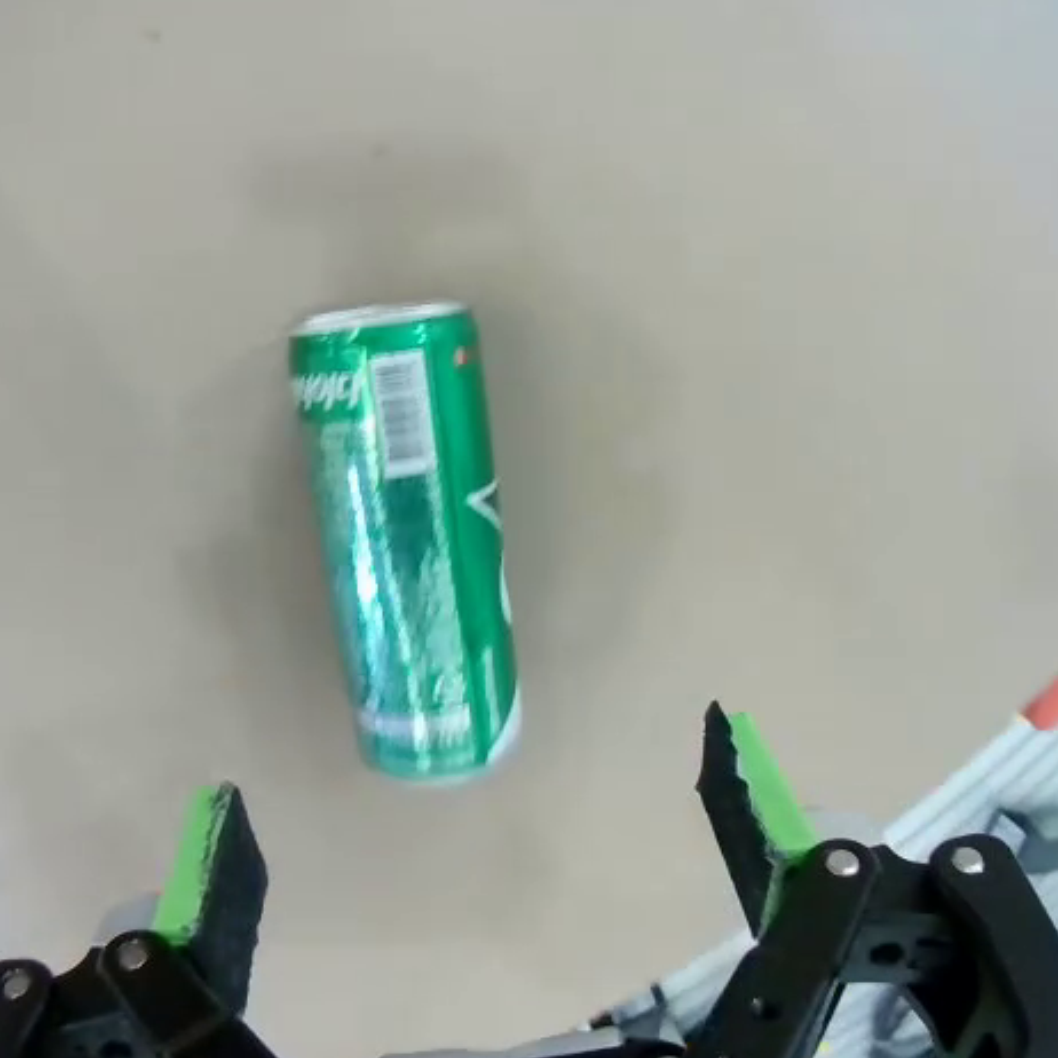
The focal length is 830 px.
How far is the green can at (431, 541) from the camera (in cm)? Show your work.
Actual size ≈ 4.7 cm
Edges: (324, 555), (501, 532)
Size in the image = sqrt((501 - 324)^2 + (555 - 532)^2) = 178 px
Depth = focal length * actual size / size in the image = 830 * 4.7 / 178 = 21.9 cm
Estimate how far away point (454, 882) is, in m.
0.303
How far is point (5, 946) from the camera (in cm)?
29.6
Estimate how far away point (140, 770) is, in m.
0.277
